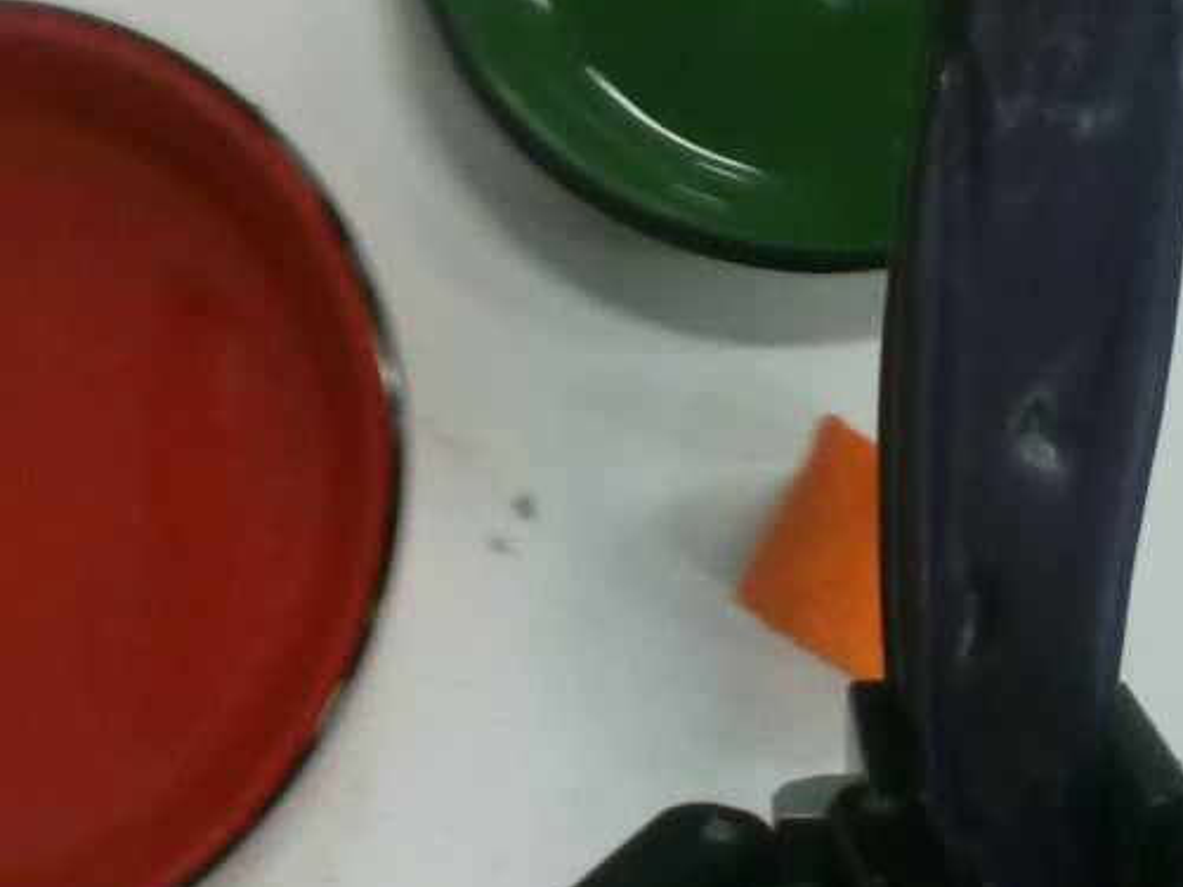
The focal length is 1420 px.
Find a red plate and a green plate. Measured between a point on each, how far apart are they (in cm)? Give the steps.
Red plate: at (166, 482), depth ≈ 36.0 cm
Green plate: at (707, 83), depth ≈ 36.5 cm
Gap in the image plane ≈ 16.9 cm
Depth gap = 36.5 - 36.0 = 0.5 cm
Distance = sqrt(gap in the image plane^2 + depth gap^2) = sqrt(16.9^2 + 0.5^2) = 16.9 cm
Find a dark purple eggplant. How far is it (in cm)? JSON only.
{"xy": [1042, 437], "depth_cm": 15.8}
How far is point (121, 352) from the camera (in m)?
0.364
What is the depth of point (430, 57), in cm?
37.4
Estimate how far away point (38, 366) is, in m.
0.363
